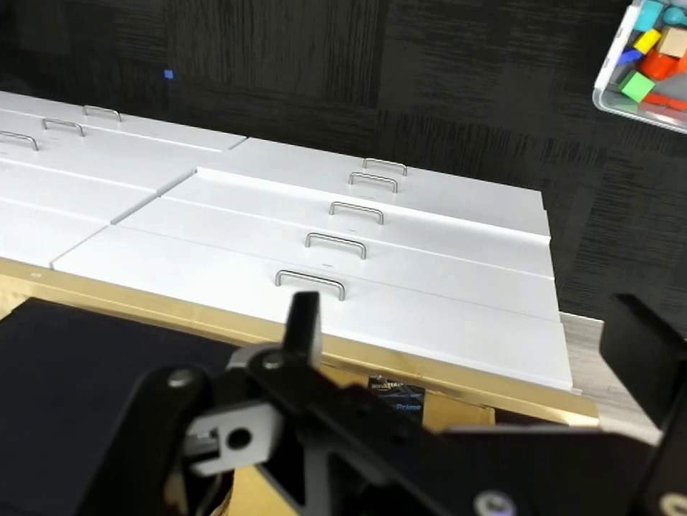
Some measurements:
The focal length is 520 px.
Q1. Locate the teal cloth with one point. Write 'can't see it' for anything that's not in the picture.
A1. can't see it

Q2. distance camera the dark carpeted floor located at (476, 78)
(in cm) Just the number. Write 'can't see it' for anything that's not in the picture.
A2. 131.5

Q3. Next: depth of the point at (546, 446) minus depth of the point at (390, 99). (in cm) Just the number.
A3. -130.7

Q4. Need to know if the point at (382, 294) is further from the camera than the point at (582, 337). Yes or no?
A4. no

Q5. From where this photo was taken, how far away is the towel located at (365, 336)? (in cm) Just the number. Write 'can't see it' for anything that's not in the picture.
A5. can't see it

